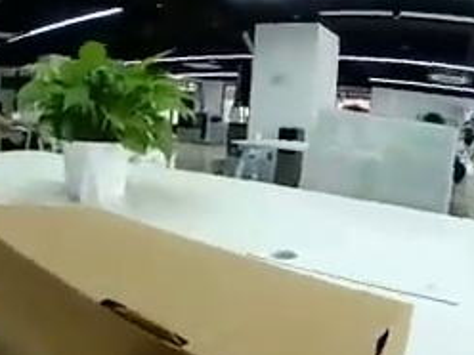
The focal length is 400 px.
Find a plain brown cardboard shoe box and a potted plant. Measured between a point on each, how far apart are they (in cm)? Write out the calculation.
Plain brown cardboard shoe box: at (236, 352), depth ≈ 11.0 cm
Potted plant: at (107, 107), depth ≈ 74.9 cm
Gap in the image plane ≈ 32.3 cm
Depth gap = 74.9 - 11.0 = 63.9 cm
Distance = √(gap in the image plane² + depth gap²) = √(32.3² + 63.9²) = 71.6 cm
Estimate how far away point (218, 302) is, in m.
0.147
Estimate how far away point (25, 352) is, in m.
0.192
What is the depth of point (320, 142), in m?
1.221
